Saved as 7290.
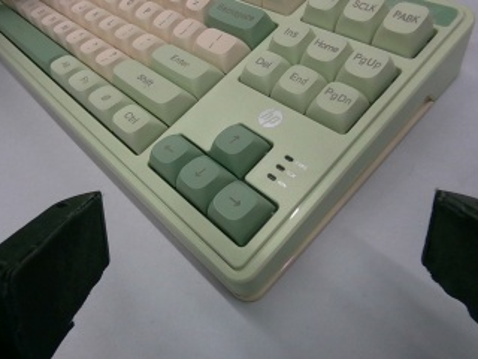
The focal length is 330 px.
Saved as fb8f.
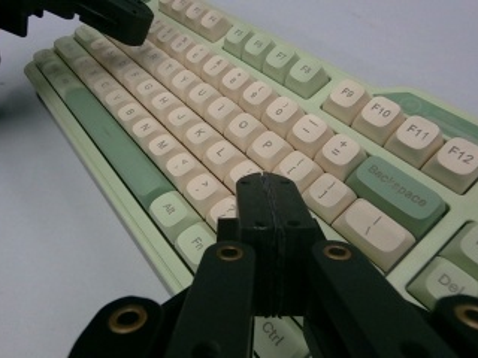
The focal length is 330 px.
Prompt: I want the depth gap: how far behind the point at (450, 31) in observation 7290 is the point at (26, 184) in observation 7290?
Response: 4 centimeters

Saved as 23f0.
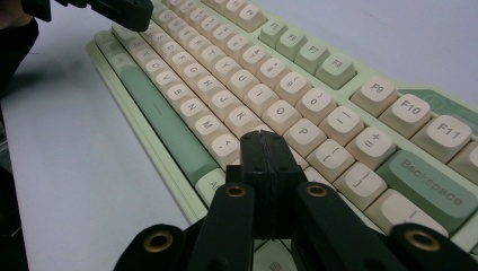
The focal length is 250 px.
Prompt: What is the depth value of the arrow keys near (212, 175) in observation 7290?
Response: 12 centimeters

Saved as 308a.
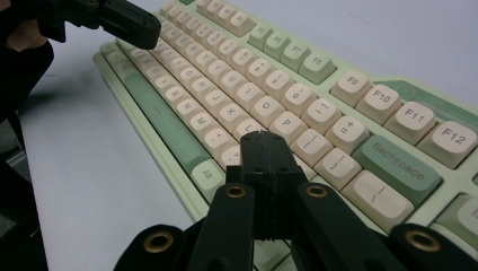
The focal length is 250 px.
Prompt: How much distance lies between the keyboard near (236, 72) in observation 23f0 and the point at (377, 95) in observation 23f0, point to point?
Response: 9 centimeters

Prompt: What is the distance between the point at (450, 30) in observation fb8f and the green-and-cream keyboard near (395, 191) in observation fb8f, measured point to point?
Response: 17 centimeters

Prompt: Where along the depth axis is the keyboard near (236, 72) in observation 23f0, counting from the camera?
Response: 17 centimeters

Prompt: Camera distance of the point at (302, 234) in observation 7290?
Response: 12 centimeters

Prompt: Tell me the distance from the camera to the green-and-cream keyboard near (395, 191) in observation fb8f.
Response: 13 centimeters

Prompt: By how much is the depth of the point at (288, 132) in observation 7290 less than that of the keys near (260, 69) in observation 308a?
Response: 5 centimeters

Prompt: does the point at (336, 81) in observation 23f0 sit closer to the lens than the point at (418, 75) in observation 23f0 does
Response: yes

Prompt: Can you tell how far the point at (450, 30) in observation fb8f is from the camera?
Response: 23 centimeters

